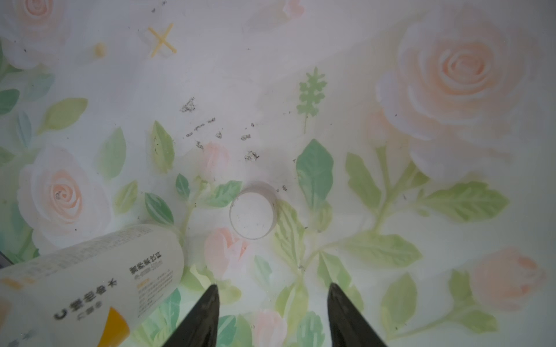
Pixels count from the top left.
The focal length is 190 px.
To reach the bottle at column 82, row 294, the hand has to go left.
